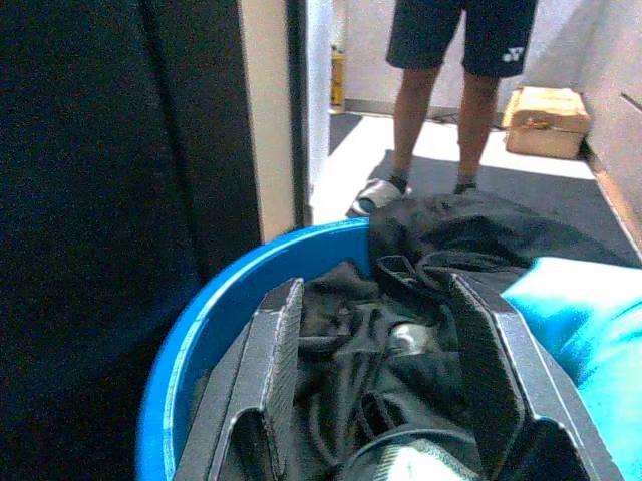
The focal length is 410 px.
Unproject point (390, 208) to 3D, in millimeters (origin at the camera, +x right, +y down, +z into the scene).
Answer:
(57, -28, 350)

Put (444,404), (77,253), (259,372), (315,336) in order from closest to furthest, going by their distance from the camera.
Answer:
(259,372), (77,253), (444,404), (315,336)

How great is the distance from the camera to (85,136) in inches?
7.66

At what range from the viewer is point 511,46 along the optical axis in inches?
42.83

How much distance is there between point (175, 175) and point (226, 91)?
0.083 meters

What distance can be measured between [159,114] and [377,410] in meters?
0.220

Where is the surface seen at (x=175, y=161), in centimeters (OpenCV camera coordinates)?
(-9.5, -5.2, 26.2)

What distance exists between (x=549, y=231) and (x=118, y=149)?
28.6cm

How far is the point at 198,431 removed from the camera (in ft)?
0.220

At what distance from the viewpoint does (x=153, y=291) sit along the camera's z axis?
0.850ft

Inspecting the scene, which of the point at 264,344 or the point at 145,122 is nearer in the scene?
the point at 264,344

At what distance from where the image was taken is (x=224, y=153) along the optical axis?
0.315 meters

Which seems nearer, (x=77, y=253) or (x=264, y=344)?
(x=264, y=344)

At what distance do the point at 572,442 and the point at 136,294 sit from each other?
0.236m

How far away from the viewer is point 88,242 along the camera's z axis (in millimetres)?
206

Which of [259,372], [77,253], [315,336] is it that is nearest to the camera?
[259,372]

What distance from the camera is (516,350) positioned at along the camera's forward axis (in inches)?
2.97

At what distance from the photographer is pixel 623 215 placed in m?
1.369

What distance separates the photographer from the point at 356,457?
0.209 meters

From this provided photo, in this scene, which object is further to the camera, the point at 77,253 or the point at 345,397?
the point at 345,397

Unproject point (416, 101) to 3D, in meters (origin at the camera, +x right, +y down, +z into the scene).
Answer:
(0.288, -0.435, 1.261)

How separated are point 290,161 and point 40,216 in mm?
968

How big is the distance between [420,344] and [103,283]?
0.674ft
